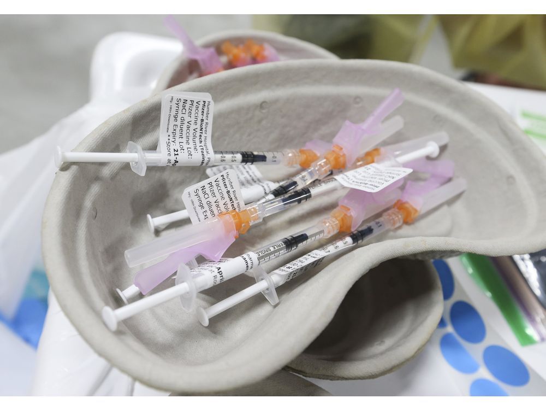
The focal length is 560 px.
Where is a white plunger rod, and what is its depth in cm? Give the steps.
Pixel: (140, 305)
Endpoints: (103, 320), (187, 286)
Size in pixels = sqrt((187 - 103)^2 + (320 - 286)^2) = 91 px
Real size: about 3.2 cm
Depth = focal length * real size / size in pixels = 560 * 3.2 / 91 = 19.7 cm
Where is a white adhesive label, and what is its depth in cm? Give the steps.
Pixel: (372, 177)
Endpoints: (334, 177), (411, 171)
Size in pixels = sqrt((411 - 334)^2 + (177 - 171)^2) = 77 px
Real size: about 3.5 cm
Depth = focal length * real size / size in pixels = 560 * 3.5 / 77 = 25.5 cm
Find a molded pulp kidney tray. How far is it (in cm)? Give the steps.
Pixel: (237, 38)
Endpoints: (163, 71), (335, 54)
Size in pixels = sqrt((335 - 163)^2 + (71 - 54)^2) = 173 px
Real size: about 10.8 cm
Depth = focal length * real size / size in pixels = 560 * 10.8 / 173 = 35.0 cm
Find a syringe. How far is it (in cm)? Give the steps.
Pixel: (243, 220)
Endpoints: (127, 263), (437, 145)
Size in pixels = sqrt((437 - 127)^2 + (263 - 145)^2) = 332 px
Real size: about 13.7 cm
Depth = focal length * real size / size in pixels = 560 * 13.7 / 332 = 23.1 cm
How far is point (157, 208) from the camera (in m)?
0.26
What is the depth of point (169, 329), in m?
0.23
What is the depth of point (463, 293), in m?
0.32
